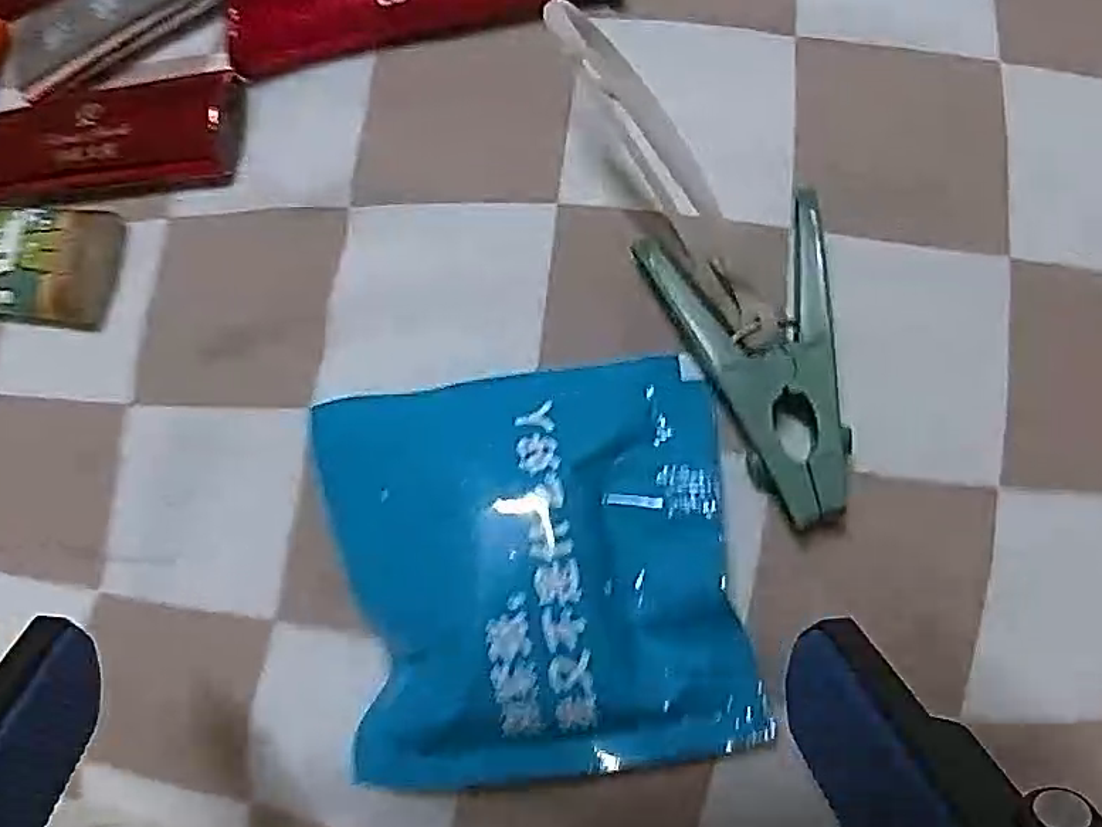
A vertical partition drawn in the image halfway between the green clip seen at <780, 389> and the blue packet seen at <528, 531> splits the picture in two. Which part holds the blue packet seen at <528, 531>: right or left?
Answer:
left
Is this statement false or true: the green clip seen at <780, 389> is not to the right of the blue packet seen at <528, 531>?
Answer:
false
